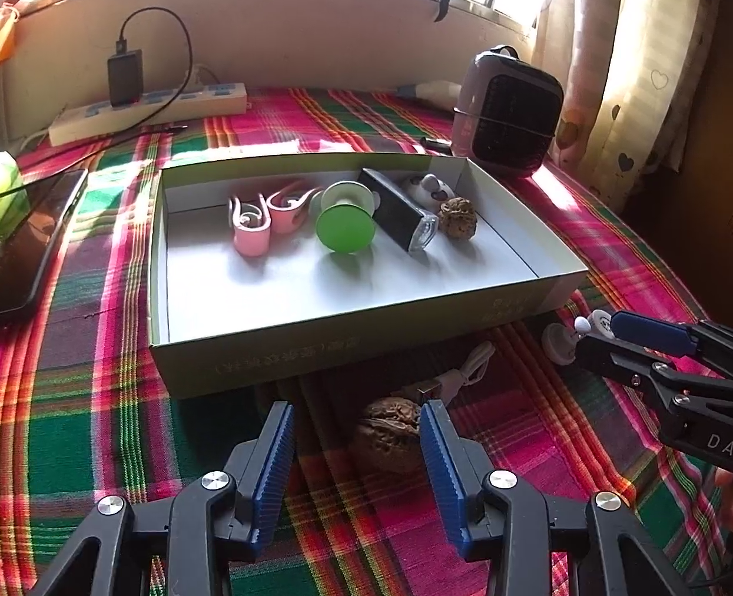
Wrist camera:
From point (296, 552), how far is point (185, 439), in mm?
61 mm.
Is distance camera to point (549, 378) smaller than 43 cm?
Yes.
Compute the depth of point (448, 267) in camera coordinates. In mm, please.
227 mm.
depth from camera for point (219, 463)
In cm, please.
12.0 cm.
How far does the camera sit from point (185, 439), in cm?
12.2 cm.
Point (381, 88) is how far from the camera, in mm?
547 mm.
